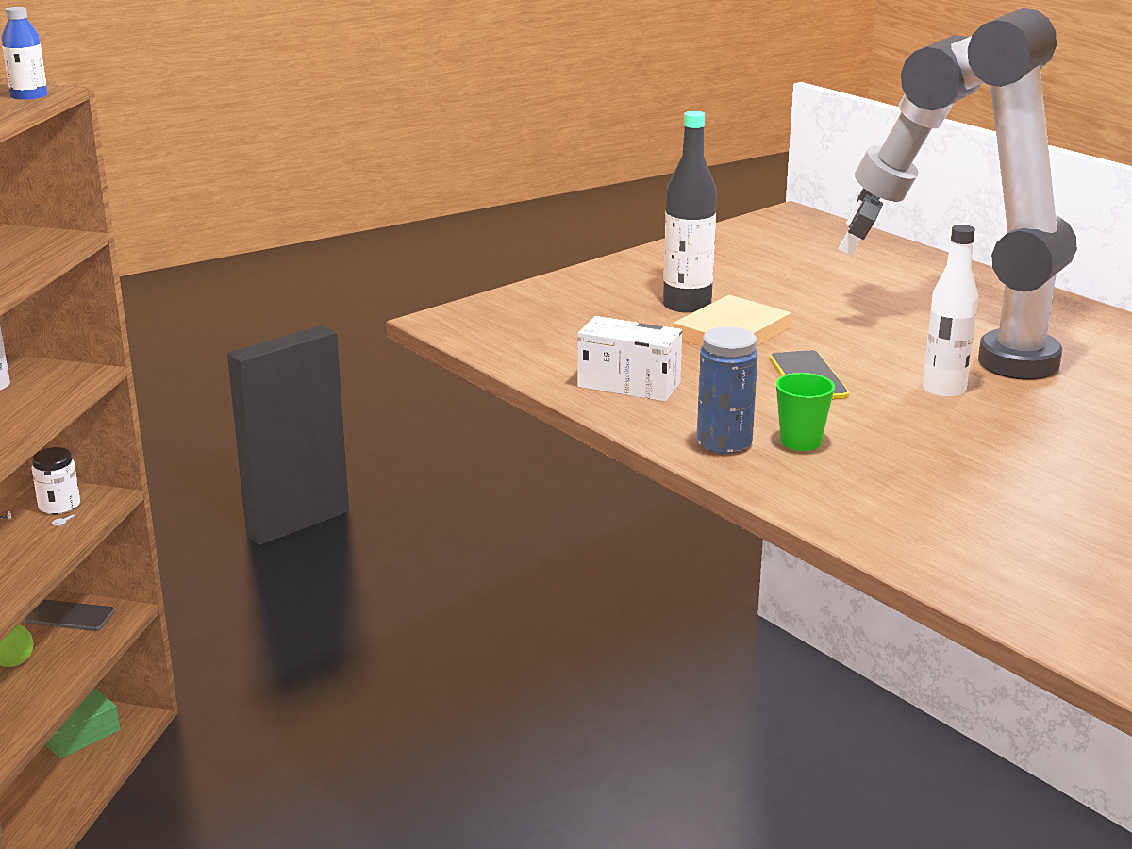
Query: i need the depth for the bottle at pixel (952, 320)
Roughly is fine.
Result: roughly 7 ft
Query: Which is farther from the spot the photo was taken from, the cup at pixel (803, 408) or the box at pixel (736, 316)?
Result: the box
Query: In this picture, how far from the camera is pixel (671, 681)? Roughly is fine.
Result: roughly 10 ft
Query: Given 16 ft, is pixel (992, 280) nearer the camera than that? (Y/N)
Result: Y
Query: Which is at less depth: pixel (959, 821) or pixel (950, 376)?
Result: pixel (950, 376)
